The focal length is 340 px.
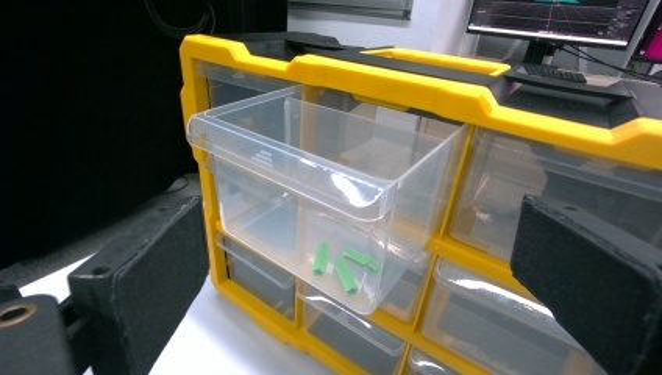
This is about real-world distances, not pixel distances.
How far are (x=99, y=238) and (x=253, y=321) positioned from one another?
4.156 feet

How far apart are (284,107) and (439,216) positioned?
128 millimetres

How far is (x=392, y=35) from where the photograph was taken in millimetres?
1289

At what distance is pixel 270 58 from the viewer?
0.287m

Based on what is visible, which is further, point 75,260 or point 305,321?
point 75,260

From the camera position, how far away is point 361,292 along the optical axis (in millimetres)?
168

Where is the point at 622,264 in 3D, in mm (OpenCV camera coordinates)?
(55, 15, 63)

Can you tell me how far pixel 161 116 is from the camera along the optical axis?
138.1 cm

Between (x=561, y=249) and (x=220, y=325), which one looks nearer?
(x=561, y=249)

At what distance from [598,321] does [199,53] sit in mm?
308

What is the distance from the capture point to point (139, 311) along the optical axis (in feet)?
0.215

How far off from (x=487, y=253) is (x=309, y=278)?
117 millimetres

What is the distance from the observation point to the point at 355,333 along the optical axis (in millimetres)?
332

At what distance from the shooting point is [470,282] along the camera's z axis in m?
0.223

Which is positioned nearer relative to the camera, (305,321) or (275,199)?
(275,199)

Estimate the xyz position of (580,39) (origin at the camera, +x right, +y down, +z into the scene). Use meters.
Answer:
(1.000, -0.590, 1.347)

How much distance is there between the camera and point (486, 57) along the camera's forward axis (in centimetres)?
178.1
